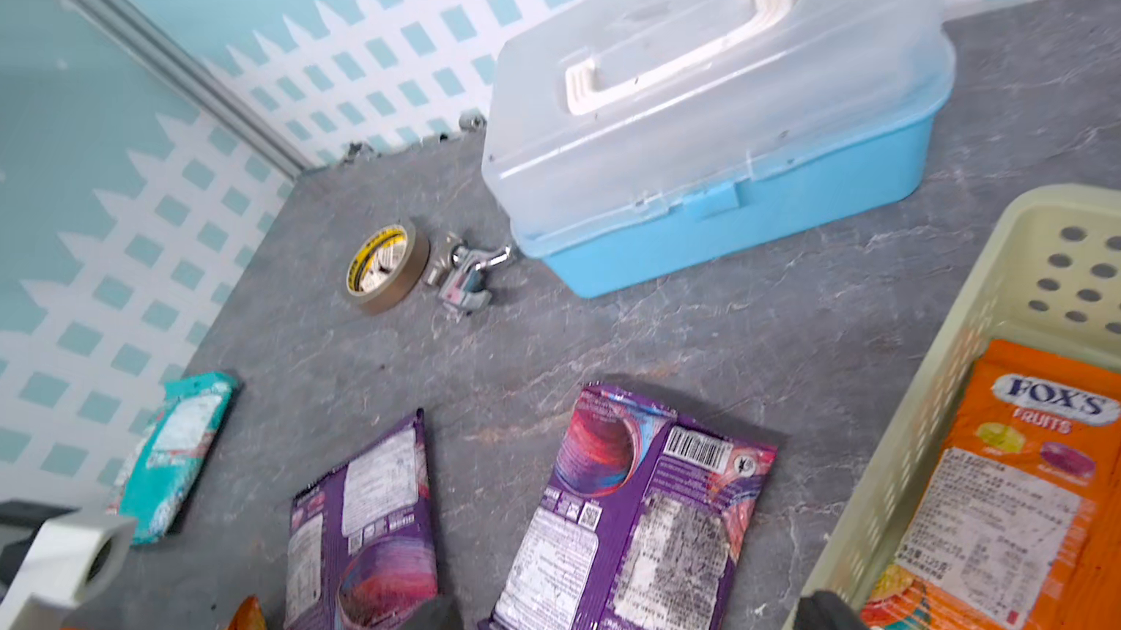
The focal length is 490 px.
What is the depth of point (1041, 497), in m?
0.198
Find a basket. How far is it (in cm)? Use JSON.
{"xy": [1095, 261], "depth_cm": 20.1}
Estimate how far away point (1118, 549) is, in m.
0.180
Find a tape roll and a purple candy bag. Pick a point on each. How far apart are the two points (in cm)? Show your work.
Tape roll: pixel (392, 258), depth ≈ 51.3 cm
Purple candy bag: pixel (602, 624), depth ≈ 25.7 cm
Gap across the image ≈ 32.4 cm
Depth gap = 51.3 - 25.7 = 25.6 cm
Straight-line distance = sqrt(gap across the image^2 + depth gap^2) = sqrt(32.4^2 + 25.6^2) = 41.3 cm
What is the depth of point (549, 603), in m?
0.274
